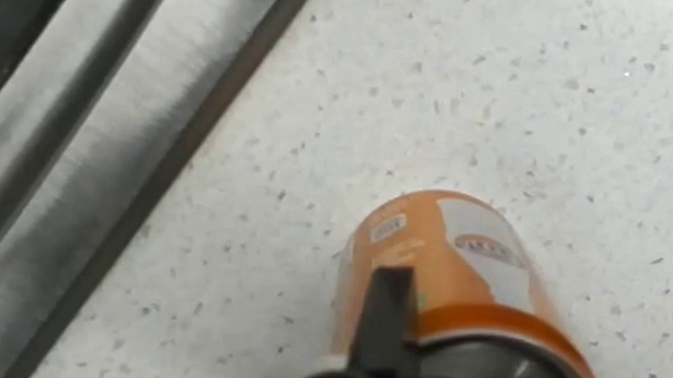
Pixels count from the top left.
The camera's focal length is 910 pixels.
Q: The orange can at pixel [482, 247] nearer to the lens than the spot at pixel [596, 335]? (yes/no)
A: Yes
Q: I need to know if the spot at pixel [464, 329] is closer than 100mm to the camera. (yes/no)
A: No
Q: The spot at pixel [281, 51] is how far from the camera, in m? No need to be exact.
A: Close to 0.27m.
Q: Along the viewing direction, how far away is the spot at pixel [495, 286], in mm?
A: Estimated at 191mm.
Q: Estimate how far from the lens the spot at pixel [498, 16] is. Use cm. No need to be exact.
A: 27cm or so.
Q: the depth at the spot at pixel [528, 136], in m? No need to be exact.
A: Maybe 0.28m.
